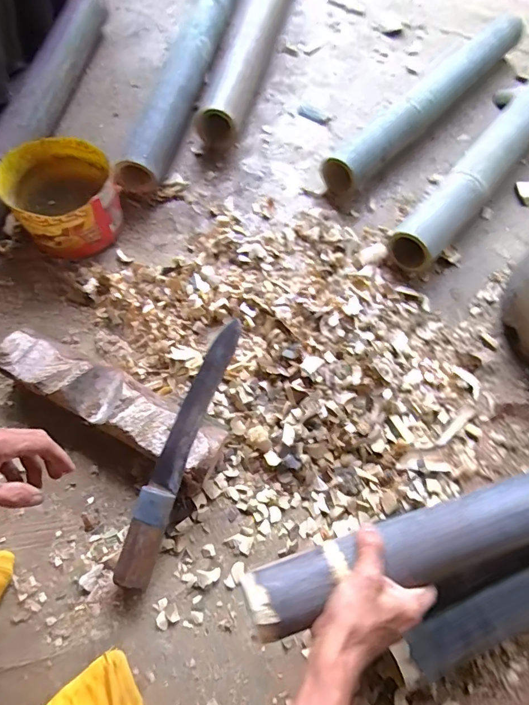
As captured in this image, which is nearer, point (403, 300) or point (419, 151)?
point (403, 300)

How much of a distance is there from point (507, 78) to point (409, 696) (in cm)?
103.9

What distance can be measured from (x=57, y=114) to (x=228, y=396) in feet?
1.854

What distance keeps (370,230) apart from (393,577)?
523mm

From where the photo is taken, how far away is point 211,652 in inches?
18.74

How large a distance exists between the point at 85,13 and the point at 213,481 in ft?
2.741

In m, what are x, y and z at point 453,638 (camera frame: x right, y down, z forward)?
(0.192, 0.291, 0.438)

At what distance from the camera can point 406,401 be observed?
59.4cm

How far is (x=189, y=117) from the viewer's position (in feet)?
2.432

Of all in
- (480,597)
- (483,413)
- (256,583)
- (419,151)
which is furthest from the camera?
(419,151)

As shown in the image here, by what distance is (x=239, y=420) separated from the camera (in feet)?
1.884

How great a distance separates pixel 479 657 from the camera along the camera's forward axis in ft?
1.582

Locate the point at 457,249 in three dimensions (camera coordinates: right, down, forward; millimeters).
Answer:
(316, -169, 711)

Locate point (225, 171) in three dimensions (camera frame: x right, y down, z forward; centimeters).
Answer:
(-6.7, -31.1, 74.4)

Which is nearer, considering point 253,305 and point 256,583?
point 256,583

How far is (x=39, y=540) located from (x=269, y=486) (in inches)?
11.10

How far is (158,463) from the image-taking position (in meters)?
0.510

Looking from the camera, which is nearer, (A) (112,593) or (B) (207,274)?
(A) (112,593)

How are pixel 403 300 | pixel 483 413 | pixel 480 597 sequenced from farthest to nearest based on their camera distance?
pixel 403 300, pixel 483 413, pixel 480 597

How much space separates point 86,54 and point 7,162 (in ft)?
0.971

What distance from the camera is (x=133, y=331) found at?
61.6cm

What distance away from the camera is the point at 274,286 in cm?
64.5

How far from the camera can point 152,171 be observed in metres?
0.696
